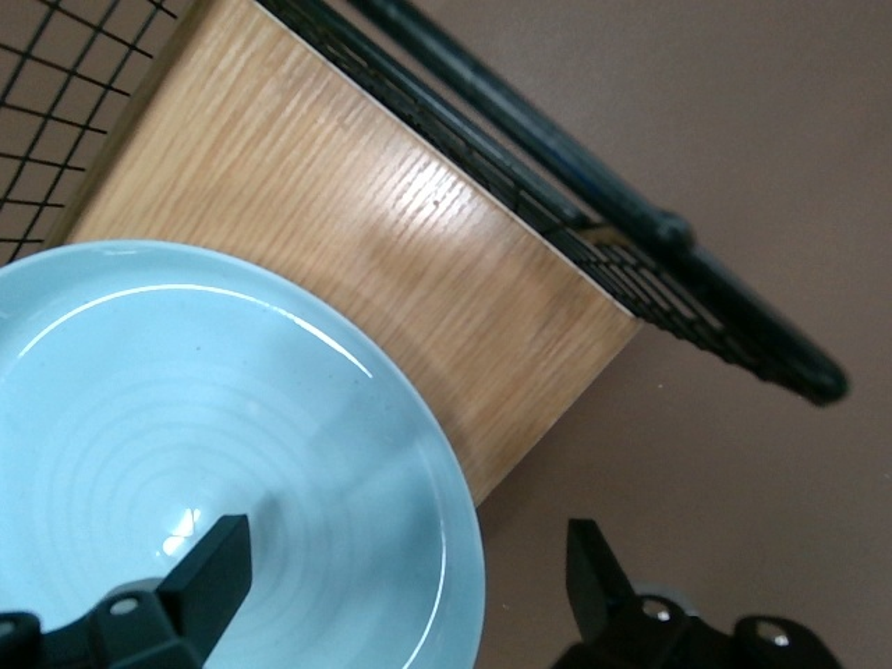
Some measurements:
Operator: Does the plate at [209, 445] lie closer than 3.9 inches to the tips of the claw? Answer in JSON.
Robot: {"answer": true}
